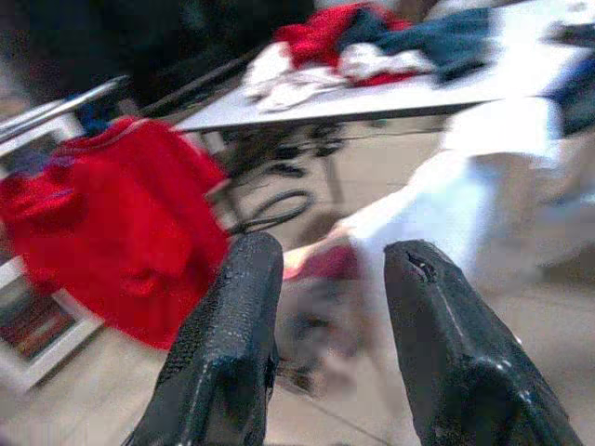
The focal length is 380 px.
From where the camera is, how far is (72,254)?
892 millimetres

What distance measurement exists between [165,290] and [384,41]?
2.706 feet

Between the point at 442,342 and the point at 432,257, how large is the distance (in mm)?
22

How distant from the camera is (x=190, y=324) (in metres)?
0.064

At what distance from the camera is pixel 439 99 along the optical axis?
2.178ft

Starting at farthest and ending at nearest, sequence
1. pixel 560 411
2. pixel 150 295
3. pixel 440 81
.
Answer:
pixel 150 295
pixel 440 81
pixel 560 411

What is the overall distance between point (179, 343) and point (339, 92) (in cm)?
88.9

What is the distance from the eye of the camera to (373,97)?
78.1cm

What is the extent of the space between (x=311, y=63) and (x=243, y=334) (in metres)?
0.936

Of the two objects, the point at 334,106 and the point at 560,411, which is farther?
the point at 334,106

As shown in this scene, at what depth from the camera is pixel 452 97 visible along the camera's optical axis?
2.156 ft

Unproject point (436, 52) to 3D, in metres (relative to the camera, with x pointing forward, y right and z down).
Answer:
(0.753, 0.271, -0.338)

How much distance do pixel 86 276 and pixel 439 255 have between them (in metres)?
1.020

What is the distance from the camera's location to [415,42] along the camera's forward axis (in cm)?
78.2

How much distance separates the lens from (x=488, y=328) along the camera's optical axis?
2.46 inches

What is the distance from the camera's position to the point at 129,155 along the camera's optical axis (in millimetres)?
905

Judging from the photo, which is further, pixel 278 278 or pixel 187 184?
pixel 187 184

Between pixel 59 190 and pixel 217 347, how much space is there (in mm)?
932

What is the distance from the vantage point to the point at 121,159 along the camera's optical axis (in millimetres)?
903

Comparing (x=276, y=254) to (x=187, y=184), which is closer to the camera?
(x=276, y=254)

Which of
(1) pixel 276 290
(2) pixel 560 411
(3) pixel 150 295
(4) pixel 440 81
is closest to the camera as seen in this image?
(2) pixel 560 411

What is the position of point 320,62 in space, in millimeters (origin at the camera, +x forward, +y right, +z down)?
(902, 47, -379)

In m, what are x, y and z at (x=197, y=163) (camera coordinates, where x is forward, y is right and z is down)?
(0.954, -0.259, -0.148)
